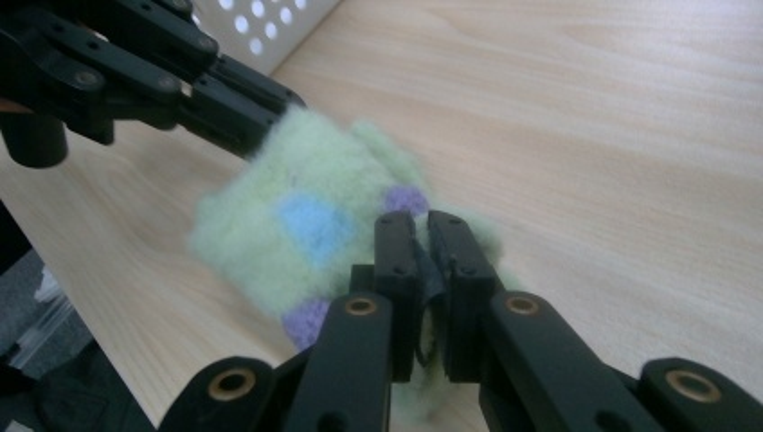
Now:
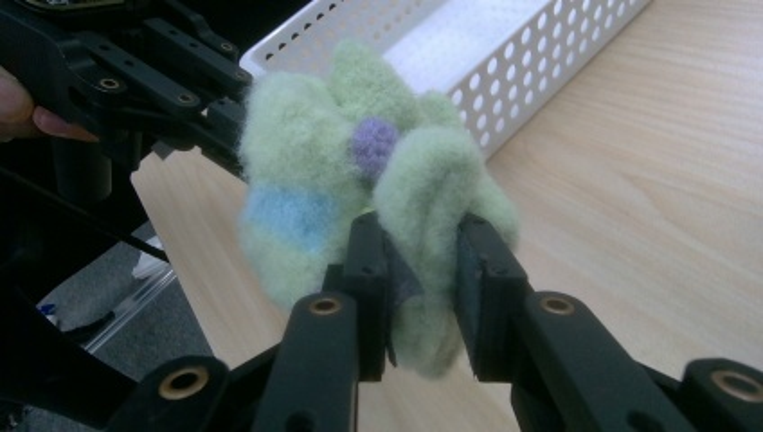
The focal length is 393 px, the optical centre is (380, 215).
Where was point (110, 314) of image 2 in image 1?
[14, 346]
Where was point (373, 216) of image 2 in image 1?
moved
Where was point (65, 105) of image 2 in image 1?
moved
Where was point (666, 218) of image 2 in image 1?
[459, 32]
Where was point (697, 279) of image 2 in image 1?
[481, 69]
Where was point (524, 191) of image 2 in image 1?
[344, 45]
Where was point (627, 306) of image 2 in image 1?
[425, 106]
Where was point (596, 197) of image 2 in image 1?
[404, 32]
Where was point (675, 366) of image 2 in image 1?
[461, 137]
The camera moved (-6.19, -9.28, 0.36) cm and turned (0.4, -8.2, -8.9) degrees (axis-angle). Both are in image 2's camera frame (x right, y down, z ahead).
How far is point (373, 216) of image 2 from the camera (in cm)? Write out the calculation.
Match in image 1: it moved, so can't triangulate
Estimated depth ≈ 8.7 cm
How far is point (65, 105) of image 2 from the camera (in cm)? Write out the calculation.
Match in image 1: it moved, so can't triangulate
Estimated depth ≈ 14.3 cm
